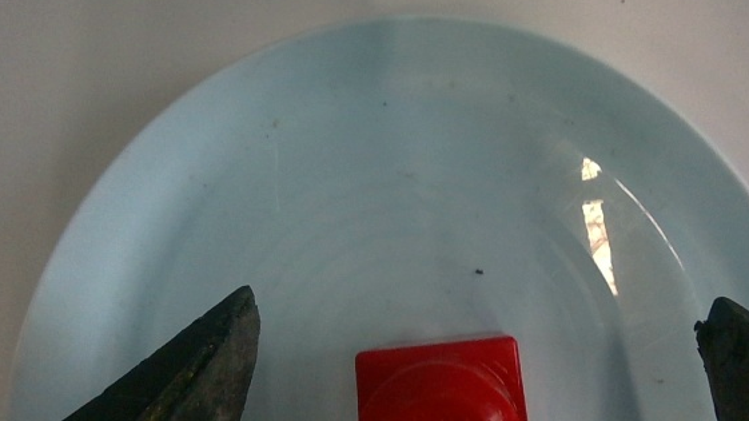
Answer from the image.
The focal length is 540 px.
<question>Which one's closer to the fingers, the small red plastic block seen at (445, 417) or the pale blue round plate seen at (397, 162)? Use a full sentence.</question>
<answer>Between the small red plastic block seen at (445, 417) and the pale blue round plate seen at (397, 162), the closer to the fingers is the small red plastic block.</answer>
